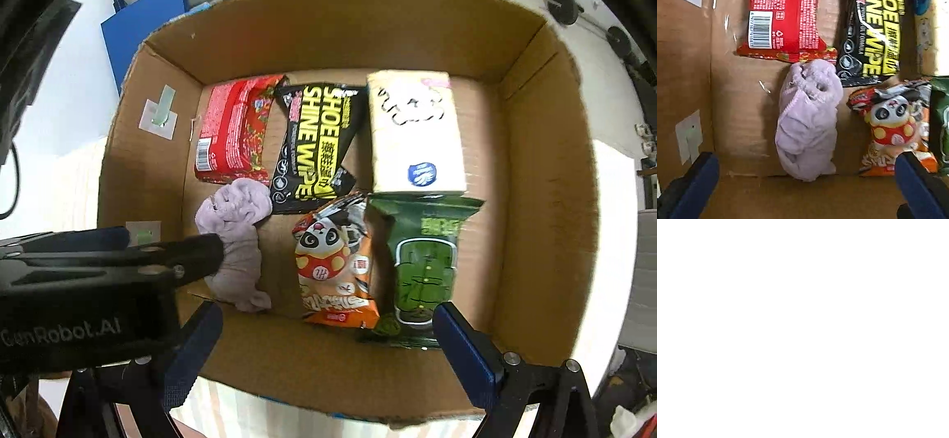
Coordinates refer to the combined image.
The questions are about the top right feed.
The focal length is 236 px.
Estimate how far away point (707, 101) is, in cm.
20.0
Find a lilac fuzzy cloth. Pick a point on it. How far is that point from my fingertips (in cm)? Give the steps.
Where the fingertips would meet: at (803, 149), depth ≈ 13.1 cm
Lilac fuzzy cloth: at (806, 126), depth ≈ 16.8 cm
Ahead = object depth − fingertip depth = 16.8 − 13.1 = 3.7 cm
Right of the fingertips ≈ 0.2 cm
Down from the fingertips ≈ -0.7 cm
Distance = √(ahead² + right² + down²) = √(3.7² + 0.2² + (-0.7)²) = 3.8 cm
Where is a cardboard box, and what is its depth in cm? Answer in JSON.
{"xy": [678, 42], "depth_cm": 13.9}
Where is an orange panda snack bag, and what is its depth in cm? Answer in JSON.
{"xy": [892, 130], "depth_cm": 19.3}
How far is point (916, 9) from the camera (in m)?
0.198
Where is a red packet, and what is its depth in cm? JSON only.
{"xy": [789, 4], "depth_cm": 16.7}
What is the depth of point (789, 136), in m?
0.173
